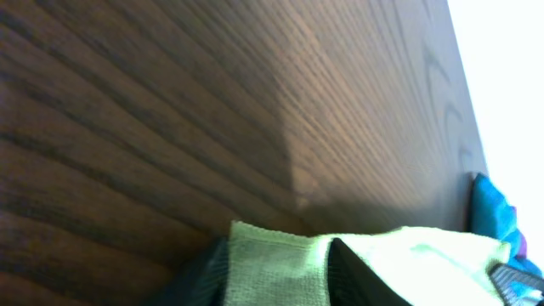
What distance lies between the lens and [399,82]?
0.701ft

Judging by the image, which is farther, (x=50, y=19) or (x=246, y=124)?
(x=246, y=124)

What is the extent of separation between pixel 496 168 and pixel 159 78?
71.1cm

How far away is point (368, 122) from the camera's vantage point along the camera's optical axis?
0.18m

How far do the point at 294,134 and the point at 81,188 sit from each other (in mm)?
83

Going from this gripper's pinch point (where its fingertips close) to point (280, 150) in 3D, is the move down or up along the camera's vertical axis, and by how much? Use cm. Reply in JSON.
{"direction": "up", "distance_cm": 3.5}

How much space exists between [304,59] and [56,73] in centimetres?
9.4

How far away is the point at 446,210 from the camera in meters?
0.35

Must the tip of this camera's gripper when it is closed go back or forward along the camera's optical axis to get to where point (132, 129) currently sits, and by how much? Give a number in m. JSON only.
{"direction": "back", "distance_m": 0.020}

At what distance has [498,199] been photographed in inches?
17.38

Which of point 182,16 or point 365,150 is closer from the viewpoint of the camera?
point 182,16

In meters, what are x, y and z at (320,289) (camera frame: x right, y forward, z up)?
(0.019, 0.112, -0.056)

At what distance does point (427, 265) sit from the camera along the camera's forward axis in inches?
8.29

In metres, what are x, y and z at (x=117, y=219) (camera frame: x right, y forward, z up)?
(-0.042, 0.074, -0.018)

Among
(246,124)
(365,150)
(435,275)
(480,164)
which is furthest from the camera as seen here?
(480,164)

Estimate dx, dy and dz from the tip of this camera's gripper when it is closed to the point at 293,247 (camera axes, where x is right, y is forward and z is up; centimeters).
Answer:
(0.9, 1.5, -0.4)

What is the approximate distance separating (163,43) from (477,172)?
0.60 m

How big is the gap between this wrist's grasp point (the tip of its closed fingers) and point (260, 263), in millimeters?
11

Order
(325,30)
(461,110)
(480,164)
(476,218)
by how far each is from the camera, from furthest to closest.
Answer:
1. (480,164)
2. (476,218)
3. (461,110)
4. (325,30)

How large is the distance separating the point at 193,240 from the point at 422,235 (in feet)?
0.58

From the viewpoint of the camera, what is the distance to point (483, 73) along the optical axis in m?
0.38

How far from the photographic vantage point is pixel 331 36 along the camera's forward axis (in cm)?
14.2

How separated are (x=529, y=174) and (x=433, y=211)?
16.80 inches

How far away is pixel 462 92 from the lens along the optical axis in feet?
1.26

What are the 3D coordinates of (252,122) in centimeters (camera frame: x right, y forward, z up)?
(-0.9, 10.7, 1.2)

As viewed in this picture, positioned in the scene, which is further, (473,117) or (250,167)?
(473,117)

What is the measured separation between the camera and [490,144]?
51.9 cm
